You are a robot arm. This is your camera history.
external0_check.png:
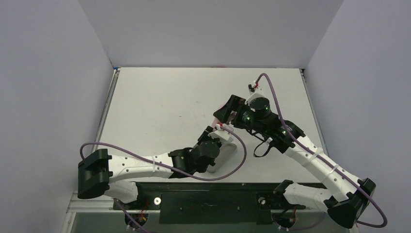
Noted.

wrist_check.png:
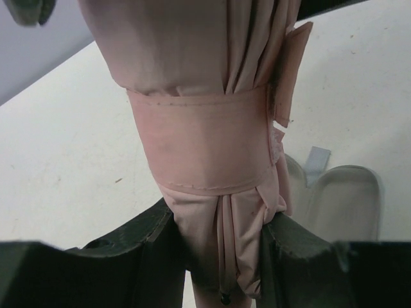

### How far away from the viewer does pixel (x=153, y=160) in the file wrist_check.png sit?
I'd estimate 96mm.

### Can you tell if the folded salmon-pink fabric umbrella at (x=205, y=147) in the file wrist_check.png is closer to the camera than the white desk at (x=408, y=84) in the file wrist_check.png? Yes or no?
yes

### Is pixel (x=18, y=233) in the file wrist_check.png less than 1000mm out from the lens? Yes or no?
yes

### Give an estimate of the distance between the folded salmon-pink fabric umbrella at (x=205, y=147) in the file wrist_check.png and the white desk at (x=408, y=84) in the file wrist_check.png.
340mm

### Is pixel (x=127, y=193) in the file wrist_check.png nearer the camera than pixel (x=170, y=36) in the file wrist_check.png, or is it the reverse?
Pixel (x=170, y=36) in the file wrist_check.png sits closer.

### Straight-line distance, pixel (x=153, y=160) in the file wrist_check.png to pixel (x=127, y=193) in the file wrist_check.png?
Looks like 339mm.

